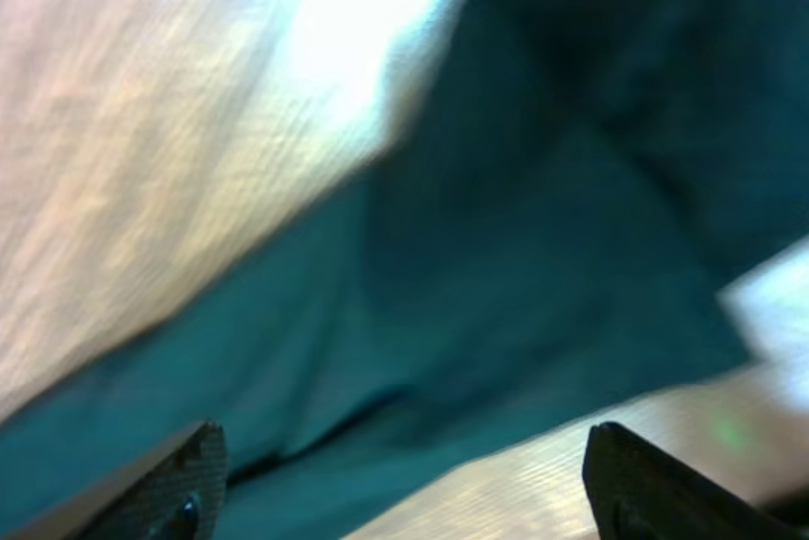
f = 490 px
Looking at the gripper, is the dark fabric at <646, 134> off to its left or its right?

right

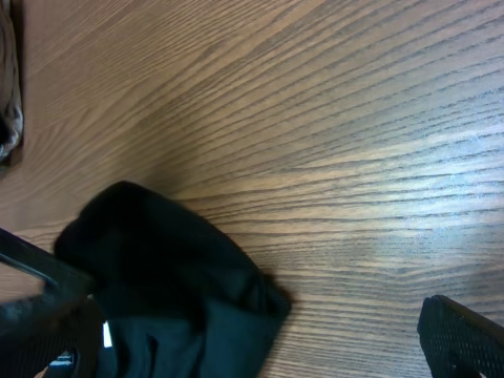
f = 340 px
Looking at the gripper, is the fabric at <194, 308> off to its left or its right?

left

